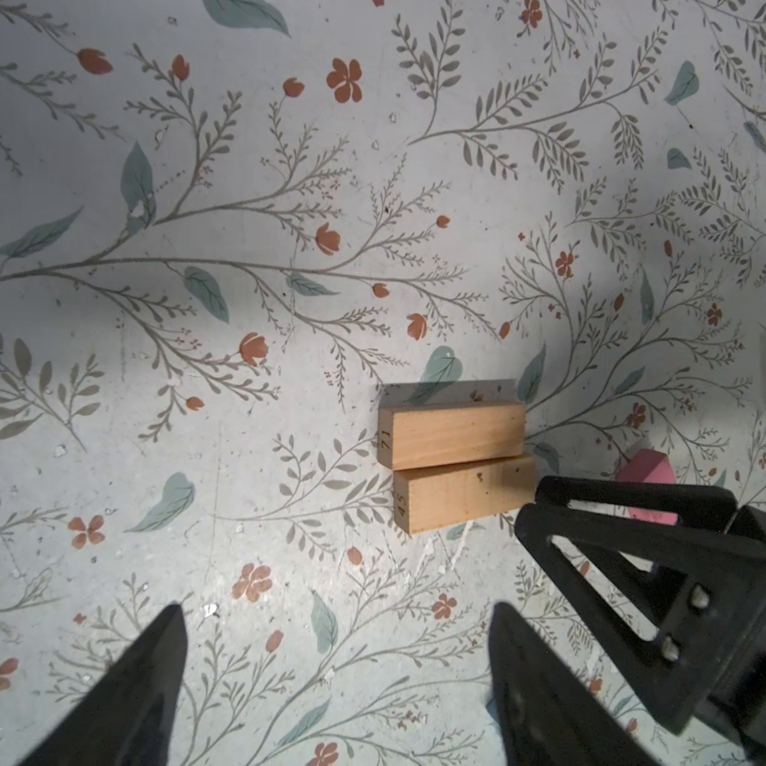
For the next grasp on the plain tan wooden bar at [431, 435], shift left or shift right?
right
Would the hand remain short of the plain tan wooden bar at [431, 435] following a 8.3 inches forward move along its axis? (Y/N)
N
